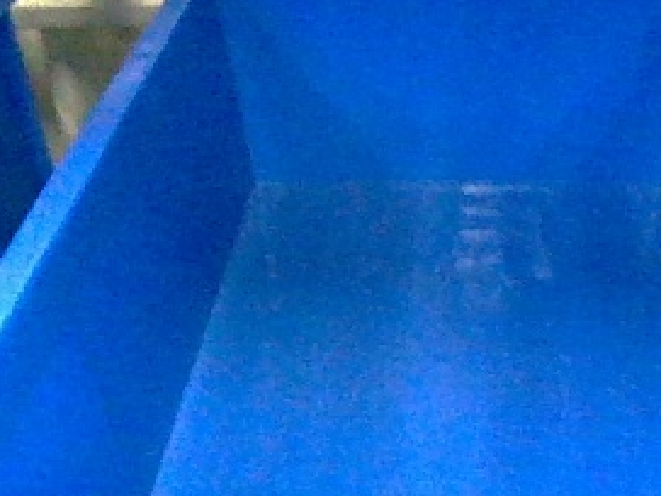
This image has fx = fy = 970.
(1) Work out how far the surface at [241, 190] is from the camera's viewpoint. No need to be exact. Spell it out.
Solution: seventy-four centimetres
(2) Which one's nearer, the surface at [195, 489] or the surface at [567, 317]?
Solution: the surface at [195, 489]
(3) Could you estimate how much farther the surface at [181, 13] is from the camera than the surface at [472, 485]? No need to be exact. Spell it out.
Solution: thirteen centimetres
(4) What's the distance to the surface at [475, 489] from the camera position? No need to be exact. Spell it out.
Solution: fifty centimetres
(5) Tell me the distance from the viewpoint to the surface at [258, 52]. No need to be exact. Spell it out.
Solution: seventy-three centimetres
